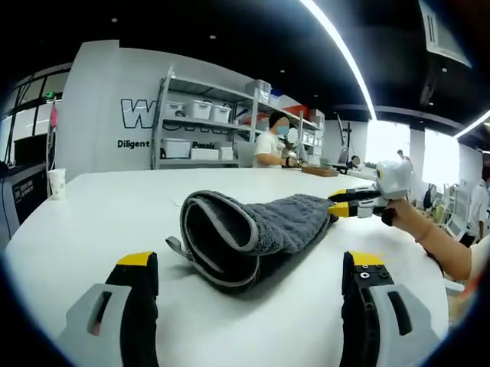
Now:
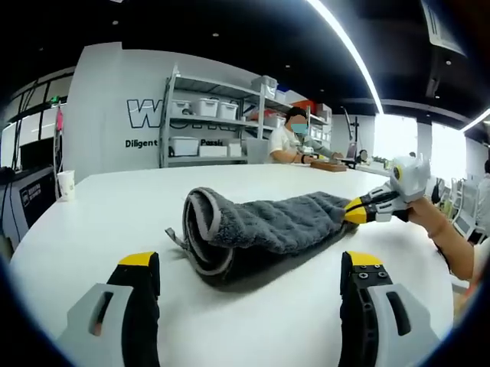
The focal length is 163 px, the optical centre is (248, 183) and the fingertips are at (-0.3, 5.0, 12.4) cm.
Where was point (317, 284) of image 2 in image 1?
[310, 284]
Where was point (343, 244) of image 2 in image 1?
[332, 243]
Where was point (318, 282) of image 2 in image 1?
[312, 282]
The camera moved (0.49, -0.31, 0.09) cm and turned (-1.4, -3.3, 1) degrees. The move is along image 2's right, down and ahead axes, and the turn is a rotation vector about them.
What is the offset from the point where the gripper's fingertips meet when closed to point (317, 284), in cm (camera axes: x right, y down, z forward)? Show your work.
Same point in image 1: (310, 284)
Lens distortion: too large to triangulate
Estimated depth ≈ 14.7 cm
Right of the camera ≈ 7.9 cm
Down from the camera ≈ 11.6 cm
From the fingertips = (right, down, depth) − fingertips = (7.9, 11.6, 14.7) − (-0.3, 5.0, 12.4) = (8.2, 6.6, 2.3) cm
Would closing now pinch that exact spot? no
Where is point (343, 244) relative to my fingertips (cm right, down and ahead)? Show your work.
Same point in image 1: (332, 243)
Lens distortion: too large to triangulate
Estimated depth ≈ 22.6 cm
Right of the camera ≈ 16.1 cm
Down from the camera ≈ 10.3 cm
From the fingertips = (right, down, depth) − fingertips = (16.1, 10.3, 22.6) − (-0.3, 5.0, 12.4) = (16.4, 5.3, 10.2) cm
Would closing now pinch that exact spot? no
